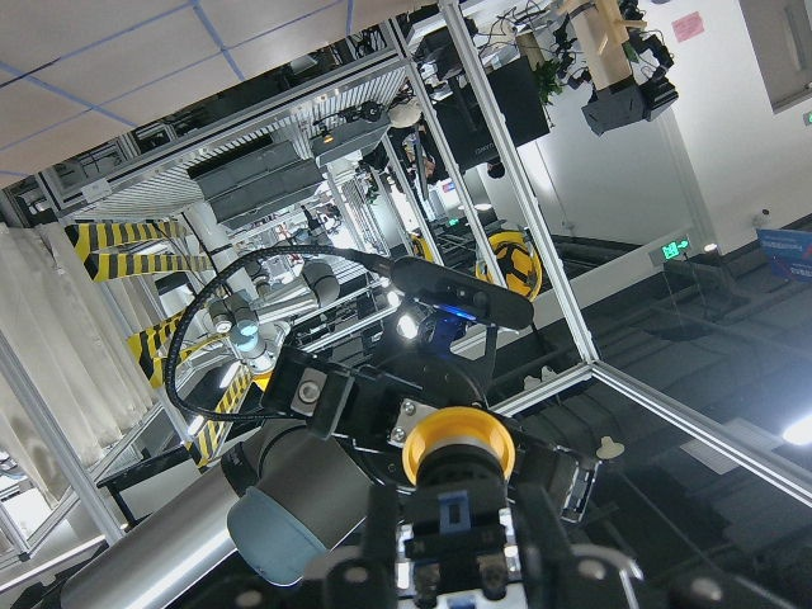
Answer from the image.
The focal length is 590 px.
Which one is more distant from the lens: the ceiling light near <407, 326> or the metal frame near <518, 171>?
The metal frame.

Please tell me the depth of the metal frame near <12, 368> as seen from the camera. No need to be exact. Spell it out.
One hundred twenty-six centimetres.

